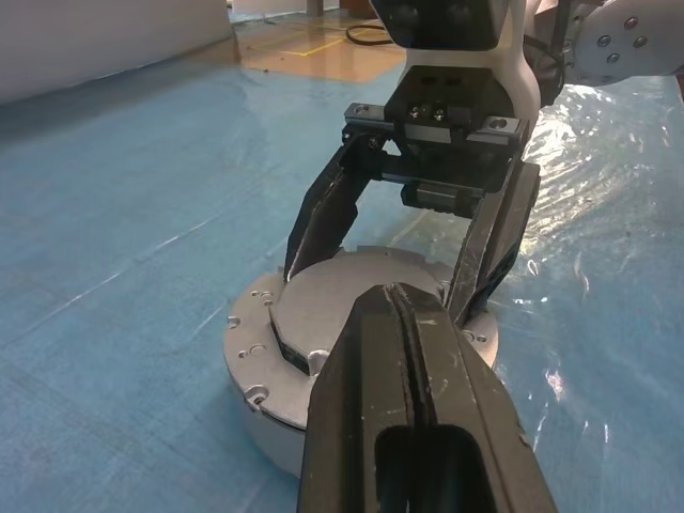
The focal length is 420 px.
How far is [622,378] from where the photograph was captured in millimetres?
177

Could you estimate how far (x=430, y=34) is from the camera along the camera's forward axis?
0.494ft

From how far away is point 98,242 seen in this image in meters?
0.277

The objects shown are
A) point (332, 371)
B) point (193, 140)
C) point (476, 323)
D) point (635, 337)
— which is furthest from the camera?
point (193, 140)

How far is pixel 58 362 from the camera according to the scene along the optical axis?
0.196 metres

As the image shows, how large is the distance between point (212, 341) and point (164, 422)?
0.044m

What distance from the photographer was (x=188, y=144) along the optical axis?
408mm

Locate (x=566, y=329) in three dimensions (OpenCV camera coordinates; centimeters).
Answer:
(10.7, 3.5, 20.0)

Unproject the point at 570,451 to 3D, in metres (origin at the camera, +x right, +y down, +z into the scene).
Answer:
(0.083, 0.071, 0.153)

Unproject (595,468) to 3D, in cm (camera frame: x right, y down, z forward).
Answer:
(9.0, 7.5, 14.8)

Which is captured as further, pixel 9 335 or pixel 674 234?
pixel 674 234

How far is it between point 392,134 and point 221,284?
0.418ft

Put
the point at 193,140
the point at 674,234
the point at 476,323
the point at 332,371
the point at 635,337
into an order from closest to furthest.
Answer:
the point at 332,371 < the point at 476,323 < the point at 635,337 < the point at 674,234 < the point at 193,140

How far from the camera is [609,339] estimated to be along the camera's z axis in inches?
7.67

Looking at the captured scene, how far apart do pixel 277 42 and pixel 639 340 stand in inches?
31.57

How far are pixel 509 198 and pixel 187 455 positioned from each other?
152mm

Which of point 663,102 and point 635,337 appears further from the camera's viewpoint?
point 663,102

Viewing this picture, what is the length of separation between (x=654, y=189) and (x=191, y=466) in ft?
1.150

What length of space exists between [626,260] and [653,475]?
0.136m

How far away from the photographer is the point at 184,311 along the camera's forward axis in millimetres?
220

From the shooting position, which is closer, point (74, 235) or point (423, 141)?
point (423, 141)

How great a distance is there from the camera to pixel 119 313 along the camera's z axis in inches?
8.70

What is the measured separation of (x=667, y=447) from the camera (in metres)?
0.153
